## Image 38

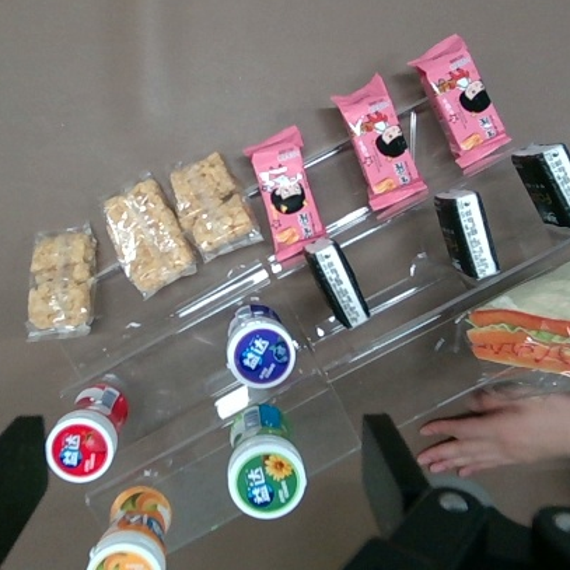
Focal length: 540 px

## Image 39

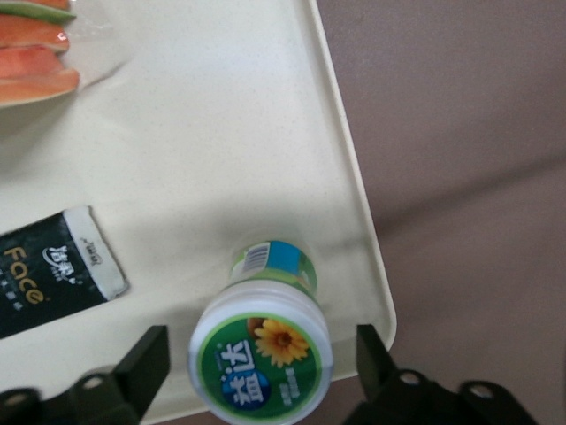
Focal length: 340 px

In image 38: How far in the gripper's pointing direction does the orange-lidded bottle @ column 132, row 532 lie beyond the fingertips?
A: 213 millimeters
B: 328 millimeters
A
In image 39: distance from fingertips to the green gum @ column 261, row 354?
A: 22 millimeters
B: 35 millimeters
B
